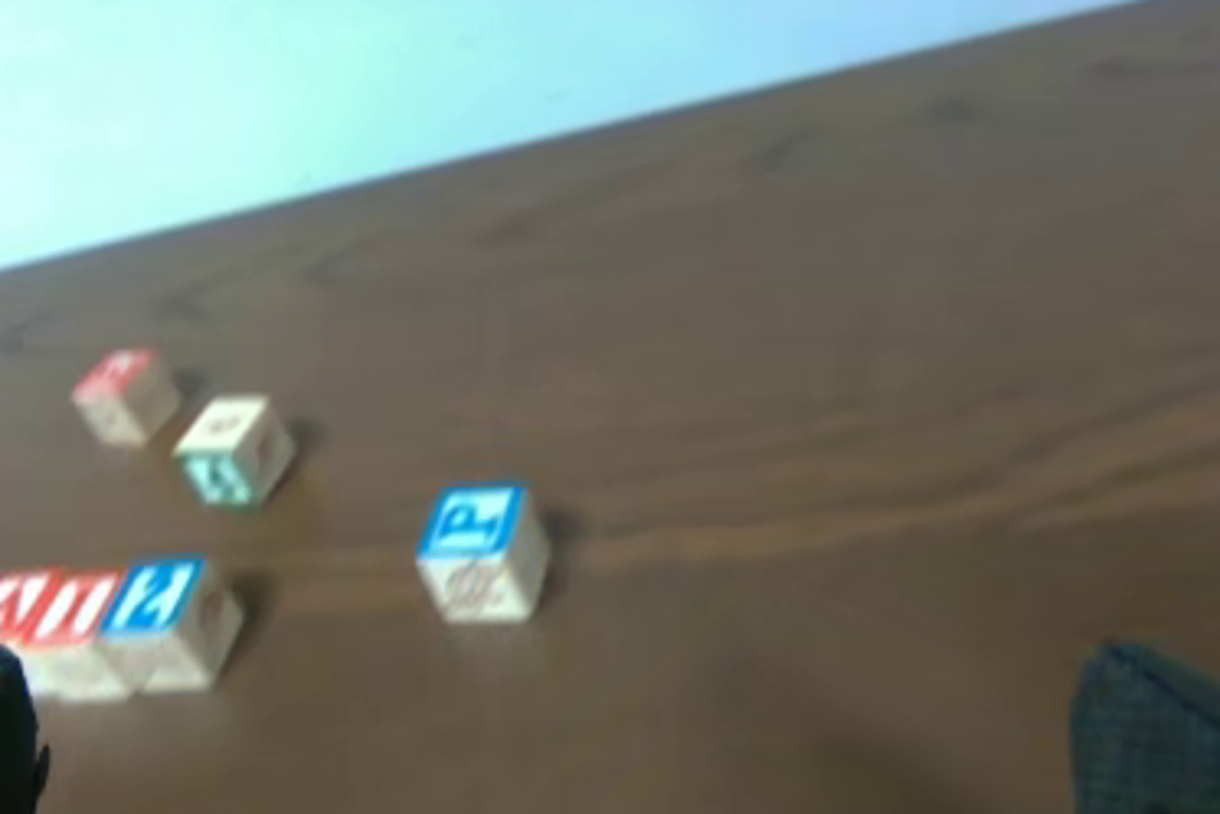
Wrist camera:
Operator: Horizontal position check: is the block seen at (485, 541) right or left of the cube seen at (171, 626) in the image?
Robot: right
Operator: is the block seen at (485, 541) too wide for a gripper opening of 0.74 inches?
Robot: yes
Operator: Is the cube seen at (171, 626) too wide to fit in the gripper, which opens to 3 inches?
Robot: no
